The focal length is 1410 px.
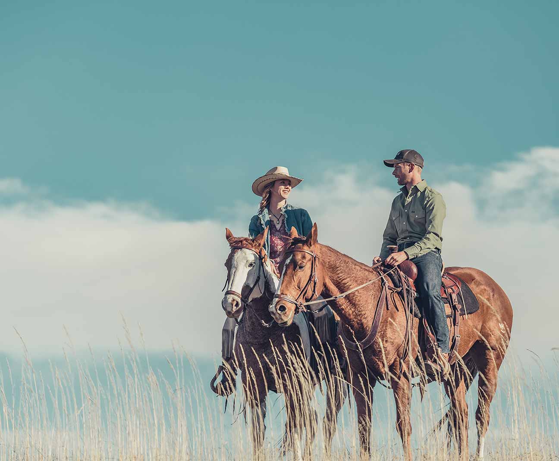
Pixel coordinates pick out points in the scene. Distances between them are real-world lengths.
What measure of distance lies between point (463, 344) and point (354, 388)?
3291mm

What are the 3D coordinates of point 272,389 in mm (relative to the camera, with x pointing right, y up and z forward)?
(-86, -1922, 17094)

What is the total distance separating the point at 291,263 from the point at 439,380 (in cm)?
260

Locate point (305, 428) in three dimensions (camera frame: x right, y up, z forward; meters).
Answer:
(0.30, -2.30, 16.44)

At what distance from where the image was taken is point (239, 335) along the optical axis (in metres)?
17.4

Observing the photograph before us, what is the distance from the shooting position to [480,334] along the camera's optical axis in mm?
16156

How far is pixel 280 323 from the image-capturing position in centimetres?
1483

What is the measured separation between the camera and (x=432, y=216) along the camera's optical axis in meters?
17.7

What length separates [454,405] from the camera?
62.6ft

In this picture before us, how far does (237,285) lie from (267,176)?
11.6ft

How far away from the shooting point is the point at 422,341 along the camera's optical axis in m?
17.1

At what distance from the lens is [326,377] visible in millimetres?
17359

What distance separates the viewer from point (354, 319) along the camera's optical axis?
1591 cm

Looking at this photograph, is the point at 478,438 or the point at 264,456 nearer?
the point at 264,456

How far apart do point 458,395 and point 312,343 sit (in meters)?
2.45

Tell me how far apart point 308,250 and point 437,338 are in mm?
2581

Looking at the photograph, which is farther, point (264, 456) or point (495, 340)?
point (495, 340)

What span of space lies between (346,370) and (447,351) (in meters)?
1.25

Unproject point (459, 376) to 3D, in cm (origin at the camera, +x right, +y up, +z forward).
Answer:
(246, -200, 1933)

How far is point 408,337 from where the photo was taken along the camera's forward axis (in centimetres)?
1641
